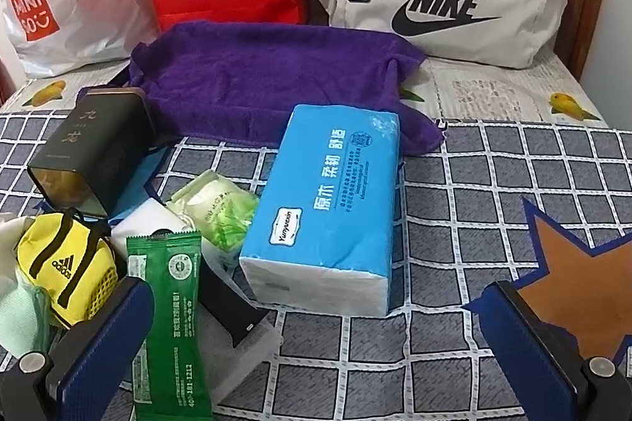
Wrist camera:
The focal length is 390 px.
### Is a leftward sweep from the image centre the one that risks meeting the pale green packet at (217,211)?
(1) no
(2) yes
(2) yes

### Scanning the image from left to right, is the pale green packet at (217,211) passed before the blue tissue pack?
(1) yes
(2) no
(1) yes

### If something were placed exactly halfway between the blue tissue pack and the green wipes packet at (170,322), would it appear to the right of the blue tissue pack?
(1) yes
(2) no
(2) no

### If a gradient fades the image to black at its top edge, which of the blue tissue pack or the green wipes packet at (170,322) would be dimmed more?
(1) the green wipes packet
(2) the blue tissue pack
(2) the blue tissue pack

